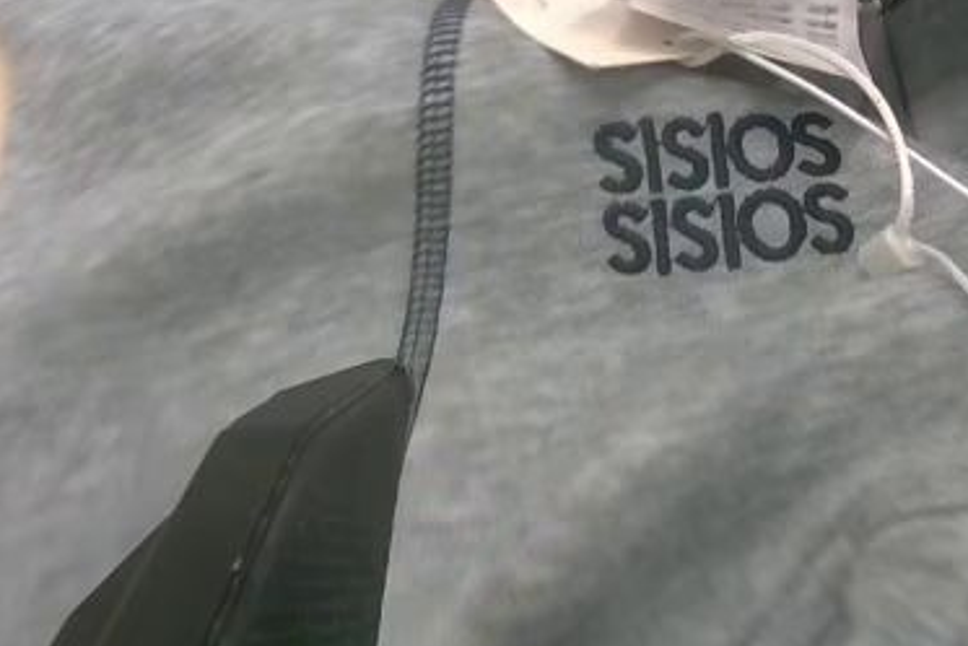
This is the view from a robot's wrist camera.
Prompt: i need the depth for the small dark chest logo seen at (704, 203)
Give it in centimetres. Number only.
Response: 16.5

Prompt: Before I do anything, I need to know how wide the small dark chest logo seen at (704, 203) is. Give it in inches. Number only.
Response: 1.4

